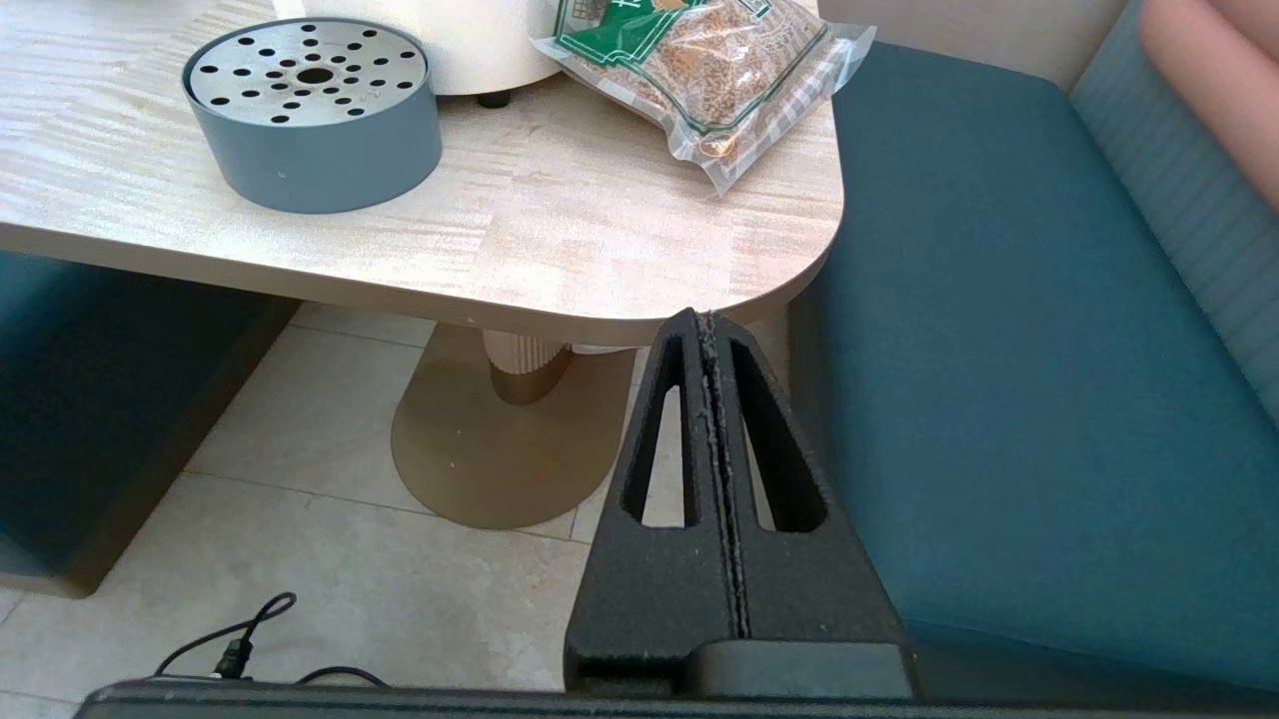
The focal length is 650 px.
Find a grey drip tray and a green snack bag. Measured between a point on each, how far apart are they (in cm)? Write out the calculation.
Grey drip tray: pixel (312, 112), depth ≈ 30.6 cm
Green snack bag: pixel (699, 60), depth ≈ 36.3 cm
Gap in the image plane ≈ 19.7 cm
Depth gap = 36.3 − 30.6 = 5.7 cm
Distance = √(gap in the image plane² + depth gap²) = √(19.7² + 5.7²) = 20.5 cm
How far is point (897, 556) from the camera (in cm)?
54.1
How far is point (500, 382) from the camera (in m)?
1.120
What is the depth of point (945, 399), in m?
0.653
